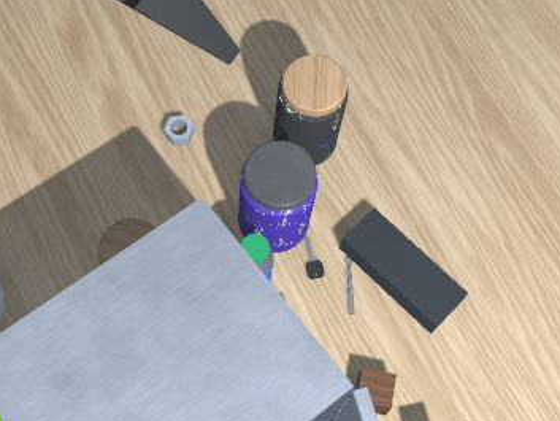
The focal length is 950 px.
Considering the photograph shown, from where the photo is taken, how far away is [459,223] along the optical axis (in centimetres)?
114.5

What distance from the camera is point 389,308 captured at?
1.099 m

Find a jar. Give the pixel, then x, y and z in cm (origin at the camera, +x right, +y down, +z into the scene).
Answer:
[311, 105], at (3.5, -11.4, 103.3)

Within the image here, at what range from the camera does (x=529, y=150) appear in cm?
118.9

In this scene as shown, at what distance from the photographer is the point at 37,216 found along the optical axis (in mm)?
1117

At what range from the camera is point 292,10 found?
1.248 meters

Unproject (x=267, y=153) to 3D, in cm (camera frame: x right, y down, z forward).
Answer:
(-1.3, -6.1, 101.1)

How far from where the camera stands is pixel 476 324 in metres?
1.097

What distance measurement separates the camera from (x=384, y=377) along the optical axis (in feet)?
3.376

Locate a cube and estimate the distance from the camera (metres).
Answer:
[378, 388], 1.024 metres

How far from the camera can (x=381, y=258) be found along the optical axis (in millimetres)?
1086
